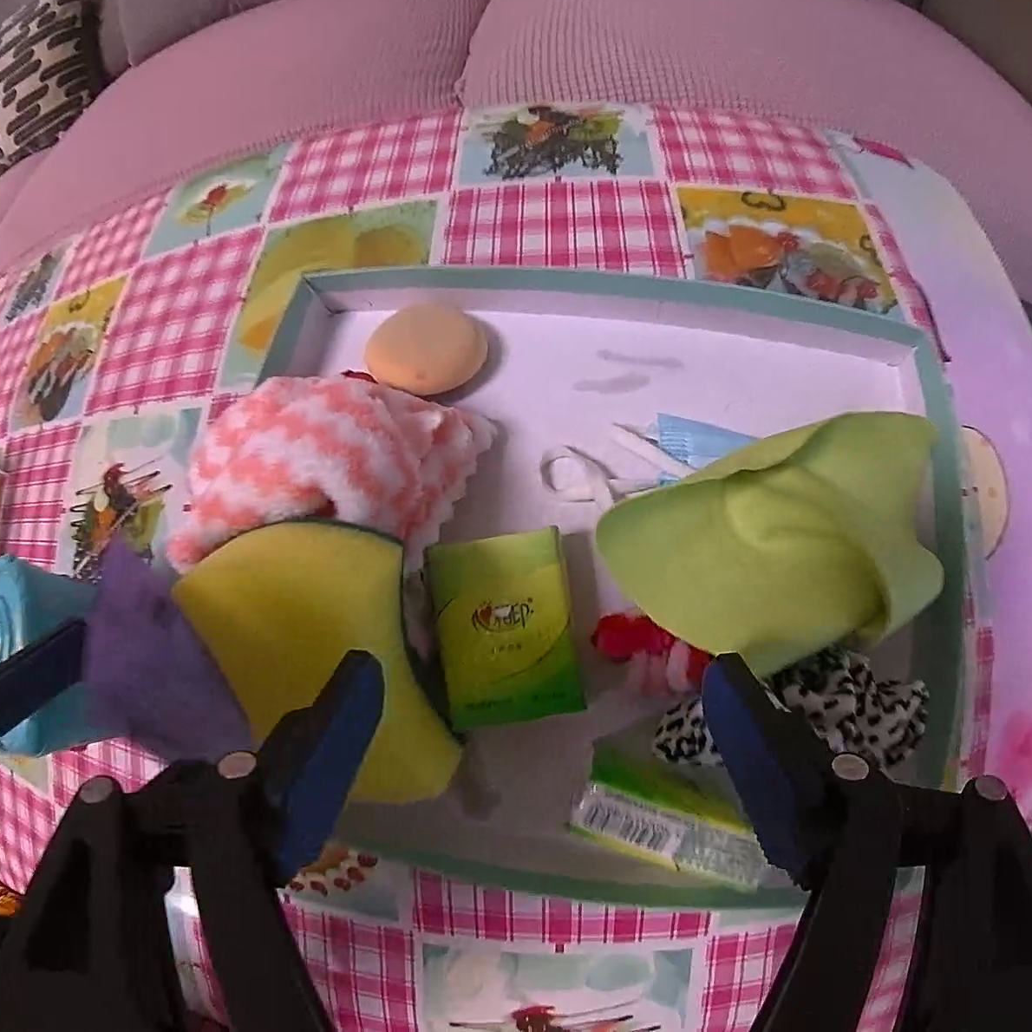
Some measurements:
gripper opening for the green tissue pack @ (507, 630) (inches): 1.7
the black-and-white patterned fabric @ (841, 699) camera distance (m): 0.125
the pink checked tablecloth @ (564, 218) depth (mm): 246
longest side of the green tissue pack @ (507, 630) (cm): 6.3
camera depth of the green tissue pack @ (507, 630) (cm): 17.1
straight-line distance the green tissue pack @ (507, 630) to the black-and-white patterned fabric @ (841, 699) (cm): 10.6
